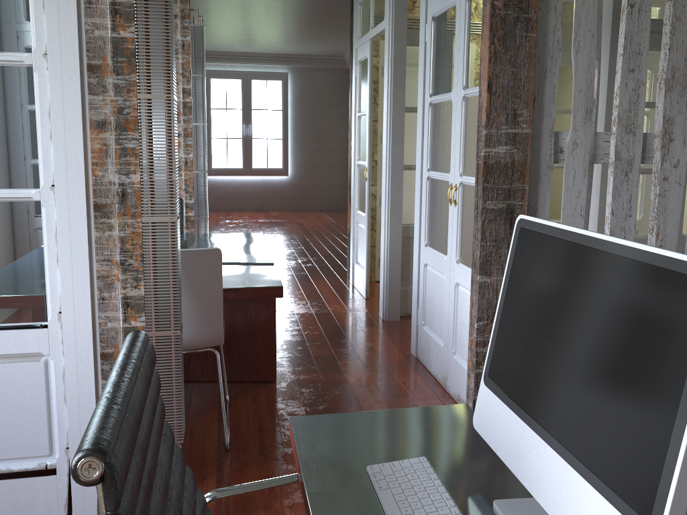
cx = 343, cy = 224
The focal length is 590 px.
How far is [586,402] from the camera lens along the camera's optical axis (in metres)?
0.83

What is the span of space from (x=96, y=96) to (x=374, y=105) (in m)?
3.90

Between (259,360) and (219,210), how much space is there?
853cm

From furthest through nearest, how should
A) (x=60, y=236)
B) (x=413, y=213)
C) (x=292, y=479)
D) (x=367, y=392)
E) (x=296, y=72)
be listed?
(x=296, y=72) → (x=413, y=213) → (x=367, y=392) → (x=60, y=236) → (x=292, y=479)

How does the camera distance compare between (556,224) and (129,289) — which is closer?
(556,224)

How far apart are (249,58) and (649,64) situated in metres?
7.91

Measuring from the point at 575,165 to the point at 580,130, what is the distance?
0.13 metres

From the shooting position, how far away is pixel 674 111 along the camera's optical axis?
88.9 inches

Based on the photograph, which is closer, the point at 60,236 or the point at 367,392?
the point at 60,236

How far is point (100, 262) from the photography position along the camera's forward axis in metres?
1.98

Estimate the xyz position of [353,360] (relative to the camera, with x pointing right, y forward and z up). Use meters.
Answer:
(0.06, 3.71, -0.85)

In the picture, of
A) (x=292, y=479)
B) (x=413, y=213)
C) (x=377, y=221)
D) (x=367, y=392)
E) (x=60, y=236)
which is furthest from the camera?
(x=377, y=221)

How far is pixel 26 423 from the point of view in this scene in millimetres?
2035

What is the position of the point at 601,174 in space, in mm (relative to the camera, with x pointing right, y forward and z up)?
(1652, 3805, 318)

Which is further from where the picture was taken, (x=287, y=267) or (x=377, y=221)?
(x=287, y=267)

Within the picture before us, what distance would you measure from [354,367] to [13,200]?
2216 millimetres

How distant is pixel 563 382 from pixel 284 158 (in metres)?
10.9

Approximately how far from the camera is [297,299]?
513 cm

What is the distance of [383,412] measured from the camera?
1.36 m

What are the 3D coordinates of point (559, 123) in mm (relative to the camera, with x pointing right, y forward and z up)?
(2634, 7254, 1237)

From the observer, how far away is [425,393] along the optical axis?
10.6 ft

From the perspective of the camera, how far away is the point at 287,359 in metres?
3.72

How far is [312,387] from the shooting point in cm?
329
